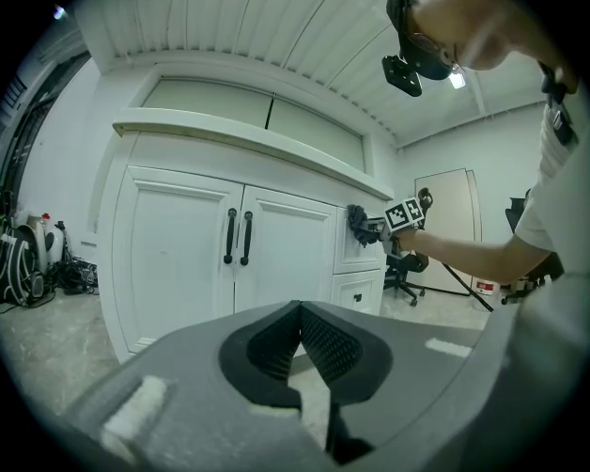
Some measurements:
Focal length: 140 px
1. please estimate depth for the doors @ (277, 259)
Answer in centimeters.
Approximately 35.1 cm.
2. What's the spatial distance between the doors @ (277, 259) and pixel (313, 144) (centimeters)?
About 193.2 cm, straight-line.
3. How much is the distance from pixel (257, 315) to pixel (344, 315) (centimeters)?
It comes to 5.7 cm.
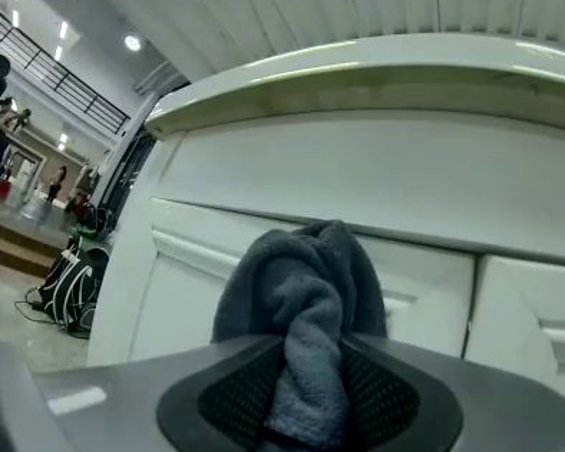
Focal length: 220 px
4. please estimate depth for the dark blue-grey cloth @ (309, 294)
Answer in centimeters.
Approximately 9.7 cm.
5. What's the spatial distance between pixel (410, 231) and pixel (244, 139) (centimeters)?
About 15.2 cm, straight-line.
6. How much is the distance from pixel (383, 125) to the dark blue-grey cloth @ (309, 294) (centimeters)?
It comes to 11.6 cm.
